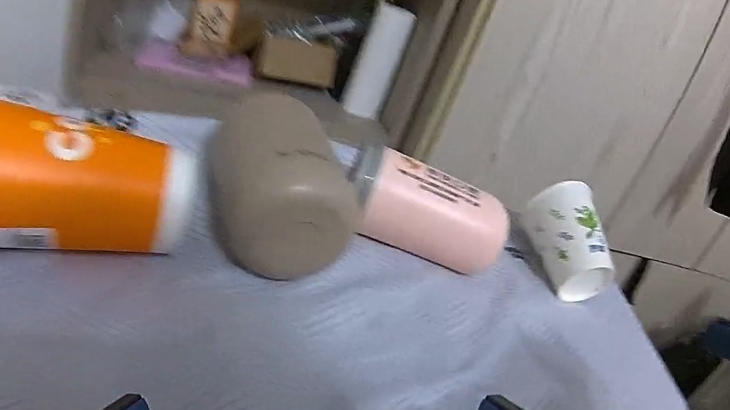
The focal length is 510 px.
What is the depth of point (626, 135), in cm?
67.1
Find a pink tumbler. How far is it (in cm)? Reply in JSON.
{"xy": [429, 210], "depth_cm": 32.5}
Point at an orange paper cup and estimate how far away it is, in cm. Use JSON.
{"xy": [55, 186], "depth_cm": 22.0}
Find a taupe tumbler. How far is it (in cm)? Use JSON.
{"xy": [281, 199], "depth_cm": 25.2}
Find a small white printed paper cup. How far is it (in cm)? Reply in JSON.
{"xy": [572, 240], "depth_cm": 36.4}
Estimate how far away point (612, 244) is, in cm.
83.3
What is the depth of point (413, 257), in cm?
35.3
